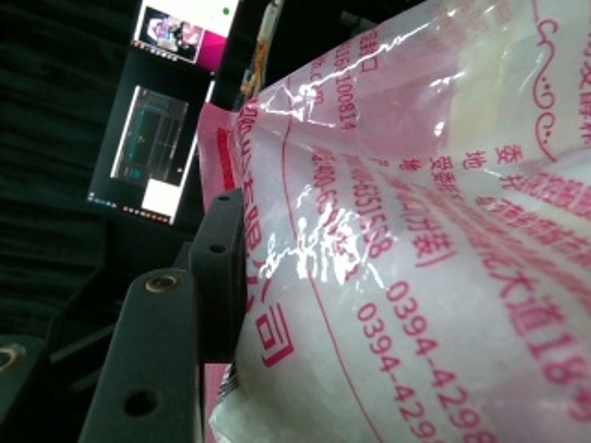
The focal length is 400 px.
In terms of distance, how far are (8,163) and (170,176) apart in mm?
812

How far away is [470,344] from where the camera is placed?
57 mm

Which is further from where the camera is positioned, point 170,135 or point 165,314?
point 170,135

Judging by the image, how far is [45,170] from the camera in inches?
67.96

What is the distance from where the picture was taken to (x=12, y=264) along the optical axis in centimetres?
176.7

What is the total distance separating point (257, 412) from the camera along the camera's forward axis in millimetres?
77

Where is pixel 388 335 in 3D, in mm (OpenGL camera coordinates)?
(14, -18, -63)

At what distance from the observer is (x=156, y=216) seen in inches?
60.01

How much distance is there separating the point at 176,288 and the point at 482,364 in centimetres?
5.3

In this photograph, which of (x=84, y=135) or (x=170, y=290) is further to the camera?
(x=84, y=135)

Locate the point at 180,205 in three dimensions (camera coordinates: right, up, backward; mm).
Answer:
(-445, 60, -1533)

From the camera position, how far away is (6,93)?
5.375 ft

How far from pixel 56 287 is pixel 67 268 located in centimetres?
10.2

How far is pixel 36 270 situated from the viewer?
178.7cm

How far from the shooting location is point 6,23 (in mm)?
1581

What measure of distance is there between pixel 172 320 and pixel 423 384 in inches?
1.61

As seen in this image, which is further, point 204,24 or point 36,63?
point 36,63
